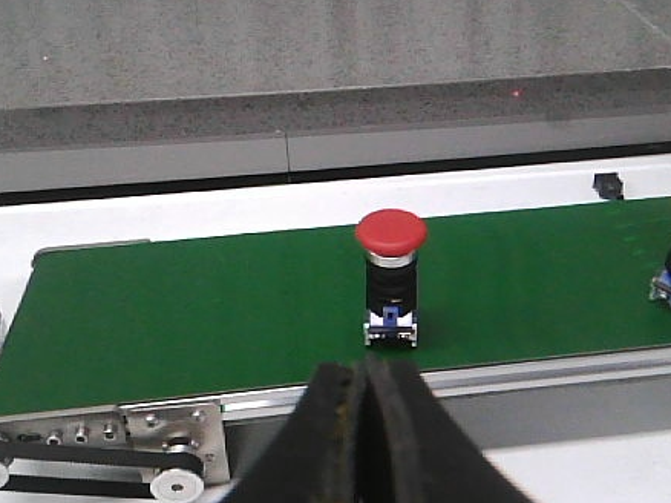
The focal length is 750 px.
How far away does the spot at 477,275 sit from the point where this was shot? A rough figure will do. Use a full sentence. The depth of the spot at 477,275 is 0.48 meters.
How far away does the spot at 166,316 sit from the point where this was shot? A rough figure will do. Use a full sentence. The depth of the spot at 166,316 is 0.46 meters.
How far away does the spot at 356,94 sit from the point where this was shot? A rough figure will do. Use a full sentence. The depth of the spot at 356,94 is 0.66 meters.
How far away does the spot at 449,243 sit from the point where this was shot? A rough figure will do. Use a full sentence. The depth of the spot at 449,243 is 0.51 meters.
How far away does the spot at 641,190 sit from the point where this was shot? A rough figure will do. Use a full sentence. The depth of the spot at 641,190 is 0.67 meters.
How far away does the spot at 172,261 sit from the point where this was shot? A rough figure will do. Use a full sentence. The depth of the spot at 172,261 is 0.51 meters.
